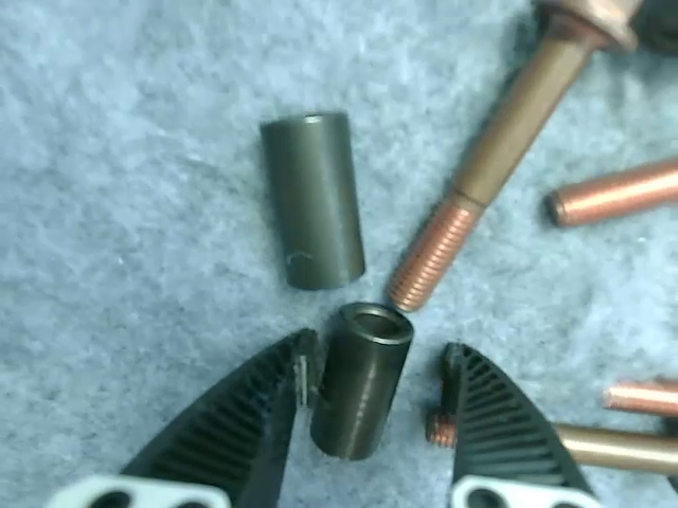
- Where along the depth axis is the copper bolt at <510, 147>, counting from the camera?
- around 9.4 cm
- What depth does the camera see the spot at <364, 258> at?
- around 11.2 cm
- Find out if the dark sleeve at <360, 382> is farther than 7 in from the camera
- no
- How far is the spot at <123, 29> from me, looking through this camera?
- around 9.6 cm
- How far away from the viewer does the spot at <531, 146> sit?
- around 10.3 cm
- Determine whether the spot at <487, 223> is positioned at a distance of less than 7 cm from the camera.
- no
